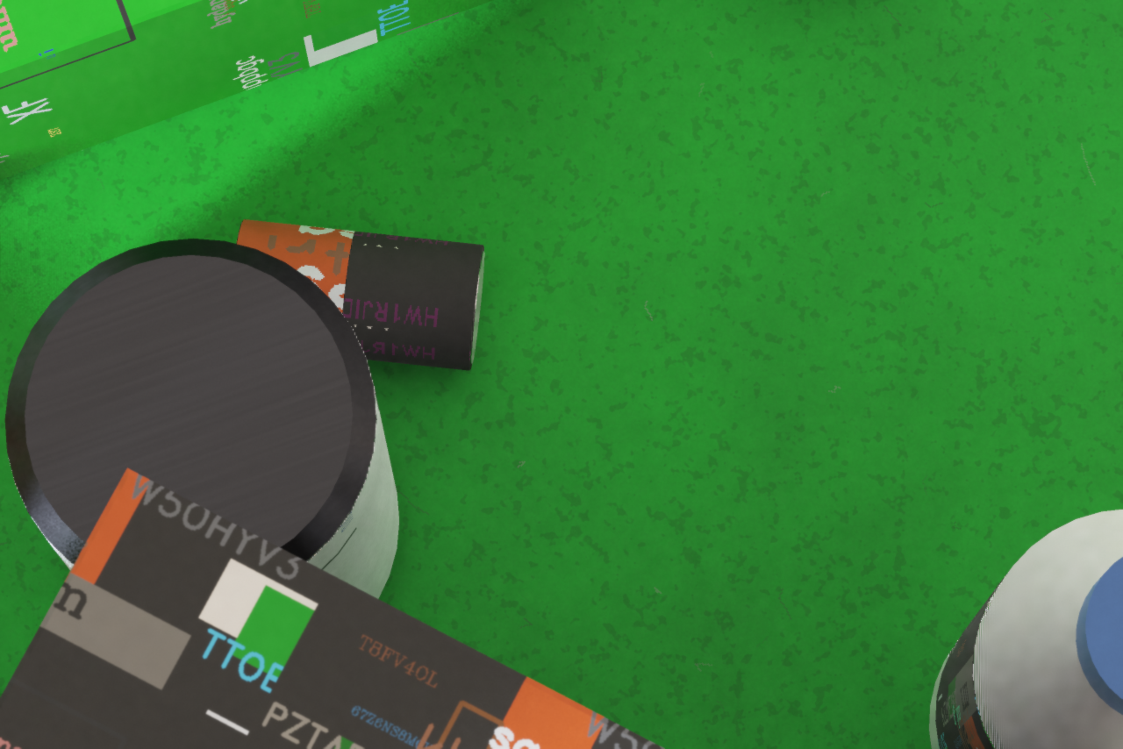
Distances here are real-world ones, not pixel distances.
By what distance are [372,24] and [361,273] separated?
56 millimetres

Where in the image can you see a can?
(206, 405)

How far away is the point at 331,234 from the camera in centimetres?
83.2

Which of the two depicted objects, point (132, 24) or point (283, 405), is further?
point (132, 24)

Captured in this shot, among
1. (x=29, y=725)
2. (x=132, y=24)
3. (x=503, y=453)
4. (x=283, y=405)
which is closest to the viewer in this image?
(x=29, y=725)

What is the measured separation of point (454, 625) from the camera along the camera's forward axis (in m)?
0.838

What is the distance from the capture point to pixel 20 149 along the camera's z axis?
840 millimetres

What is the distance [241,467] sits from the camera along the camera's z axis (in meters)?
0.720

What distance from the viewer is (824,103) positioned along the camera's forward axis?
860 mm

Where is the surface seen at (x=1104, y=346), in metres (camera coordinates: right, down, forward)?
(0.113, -0.006, 0.850)

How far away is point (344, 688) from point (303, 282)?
0.225 meters

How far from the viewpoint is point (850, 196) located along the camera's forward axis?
856 millimetres

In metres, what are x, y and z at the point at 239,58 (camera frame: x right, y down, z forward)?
(-0.066, -0.065, 0.835)

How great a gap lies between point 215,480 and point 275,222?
144 millimetres

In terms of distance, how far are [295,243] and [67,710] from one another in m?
0.324

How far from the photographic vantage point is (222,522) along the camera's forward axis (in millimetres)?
517

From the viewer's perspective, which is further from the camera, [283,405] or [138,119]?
[138,119]

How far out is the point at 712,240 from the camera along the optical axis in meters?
0.854
